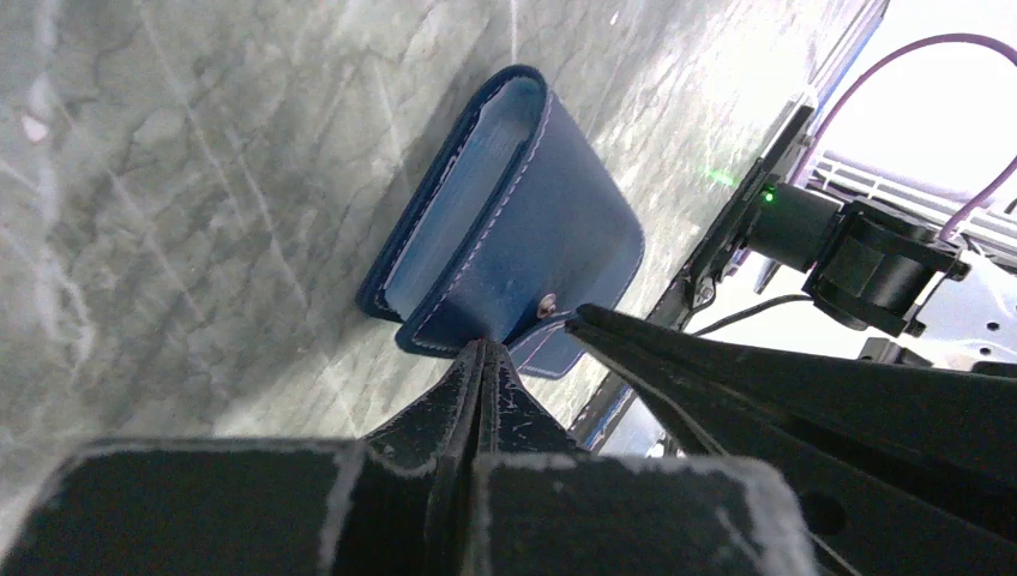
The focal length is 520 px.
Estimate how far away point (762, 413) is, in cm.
12.2
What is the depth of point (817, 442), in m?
0.12
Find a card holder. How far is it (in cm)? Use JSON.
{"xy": [513, 246], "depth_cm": 13.4}
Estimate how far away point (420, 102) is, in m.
0.12
